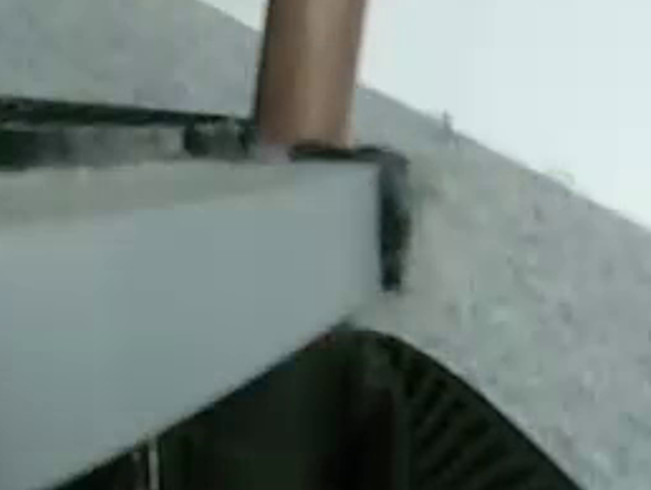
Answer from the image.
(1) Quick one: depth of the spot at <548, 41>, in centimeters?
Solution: 49.3 centimeters
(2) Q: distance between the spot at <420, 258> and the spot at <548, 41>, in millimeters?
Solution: 123 millimeters
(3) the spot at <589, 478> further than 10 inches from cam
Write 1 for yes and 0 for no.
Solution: 1
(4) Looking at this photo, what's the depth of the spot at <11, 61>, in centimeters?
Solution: 50.5 centimeters
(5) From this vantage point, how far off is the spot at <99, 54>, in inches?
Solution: 21.0 inches
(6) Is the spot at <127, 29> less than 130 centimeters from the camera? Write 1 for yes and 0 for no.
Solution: 1
